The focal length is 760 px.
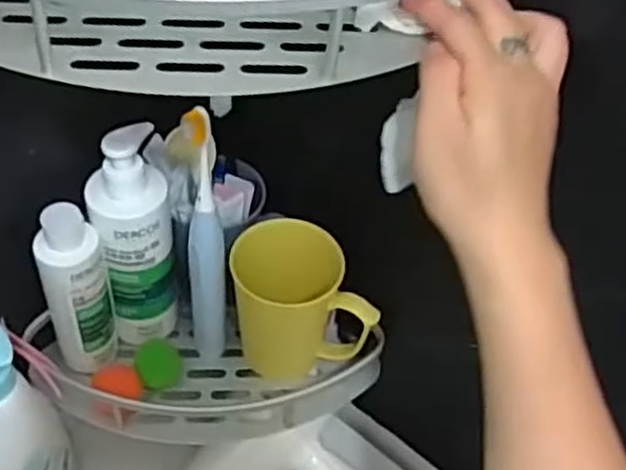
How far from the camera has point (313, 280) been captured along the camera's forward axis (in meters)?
0.56

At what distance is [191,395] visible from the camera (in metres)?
0.61

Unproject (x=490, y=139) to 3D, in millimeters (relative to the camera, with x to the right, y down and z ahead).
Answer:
(79, -43, 344)

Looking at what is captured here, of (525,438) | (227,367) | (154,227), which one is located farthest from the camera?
(227,367)

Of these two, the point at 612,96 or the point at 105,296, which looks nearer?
the point at 612,96

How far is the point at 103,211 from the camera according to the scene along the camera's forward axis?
53.3 cm

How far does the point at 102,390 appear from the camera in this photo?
0.58 meters

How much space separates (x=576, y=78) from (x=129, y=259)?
0.33 metres

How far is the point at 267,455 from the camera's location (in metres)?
0.65

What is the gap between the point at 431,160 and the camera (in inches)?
13.88

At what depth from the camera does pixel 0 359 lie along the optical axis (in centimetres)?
46.6

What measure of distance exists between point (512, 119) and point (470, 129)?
2.1 centimetres

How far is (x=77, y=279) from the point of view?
535 millimetres

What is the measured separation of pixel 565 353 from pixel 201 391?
0.34 meters

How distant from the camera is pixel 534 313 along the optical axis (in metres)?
0.35

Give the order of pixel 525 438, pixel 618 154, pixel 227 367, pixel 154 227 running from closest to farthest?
pixel 525 438 → pixel 618 154 → pixel 154 227 → pixel 227 367

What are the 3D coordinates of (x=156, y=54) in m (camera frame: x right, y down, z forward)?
(-0.076, -0.088, 0.363)

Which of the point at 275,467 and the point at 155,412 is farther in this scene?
the point at 275,467

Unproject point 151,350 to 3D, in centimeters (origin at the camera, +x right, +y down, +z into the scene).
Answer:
(-13.0, 9.2, 60.9)

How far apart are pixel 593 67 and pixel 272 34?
18.2 cm

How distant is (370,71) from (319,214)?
35.9cm

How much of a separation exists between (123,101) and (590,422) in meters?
0.39

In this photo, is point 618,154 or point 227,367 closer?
point 618,154
